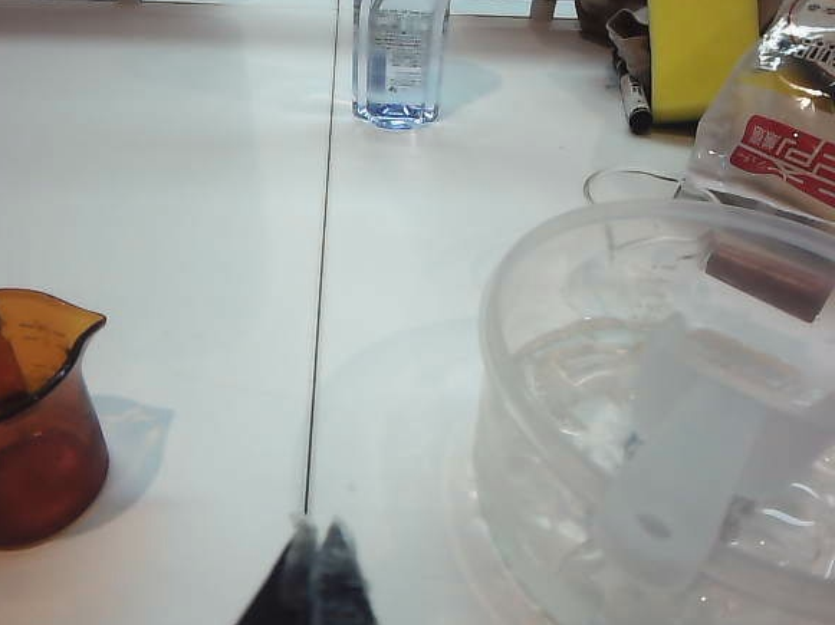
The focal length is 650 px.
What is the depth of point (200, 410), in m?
0.252
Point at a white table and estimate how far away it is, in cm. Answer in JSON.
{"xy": [131, 200], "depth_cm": 36.4}
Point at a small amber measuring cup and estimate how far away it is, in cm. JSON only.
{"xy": [6, 415], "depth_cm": 17.0}
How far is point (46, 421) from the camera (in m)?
0.183
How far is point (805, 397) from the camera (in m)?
0.236
